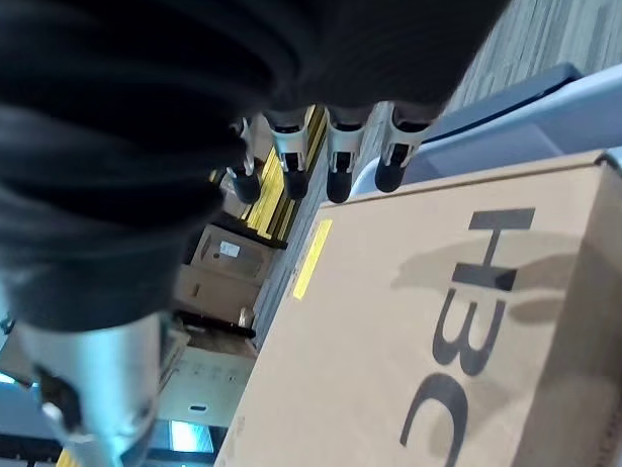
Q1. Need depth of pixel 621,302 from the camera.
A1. From the lens, pixel 621,302 is about 17.7 centimetres away.

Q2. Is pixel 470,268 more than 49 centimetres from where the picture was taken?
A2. no

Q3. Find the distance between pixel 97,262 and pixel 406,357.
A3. distance from pixel 97,262 to pixel 406,357 is roughly 21.2 centimetres

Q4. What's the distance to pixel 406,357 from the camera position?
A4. Pixel 406,357 has a depth from the camera of 22.7 centimetres.

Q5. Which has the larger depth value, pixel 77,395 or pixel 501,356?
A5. Between pixel 77,395 and pixel 501,356, the one lying at greater depth is pixel 501,356.

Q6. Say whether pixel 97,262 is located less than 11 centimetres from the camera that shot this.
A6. yes

